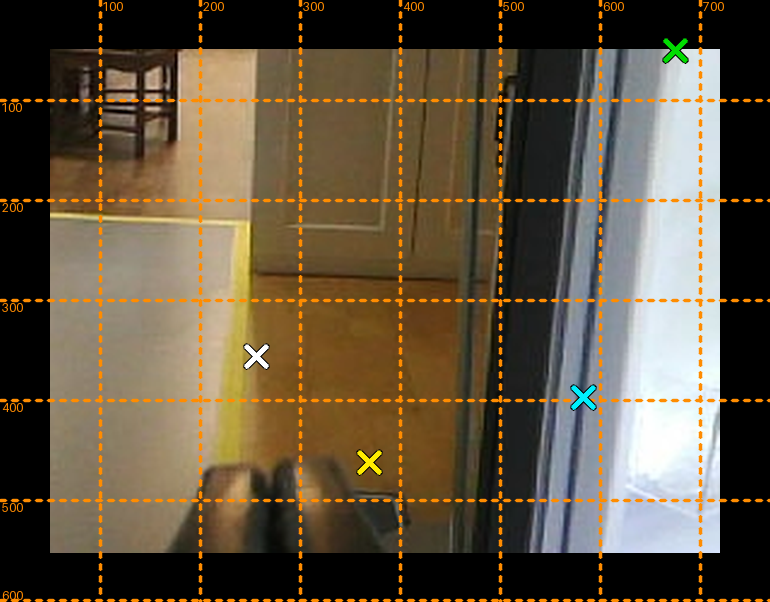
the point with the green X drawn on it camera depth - 0.70 m
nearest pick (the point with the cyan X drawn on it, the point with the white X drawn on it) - the point with the cyan X drawn on it
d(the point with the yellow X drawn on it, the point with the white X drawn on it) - 0.63 m
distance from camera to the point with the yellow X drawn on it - 2.41 m
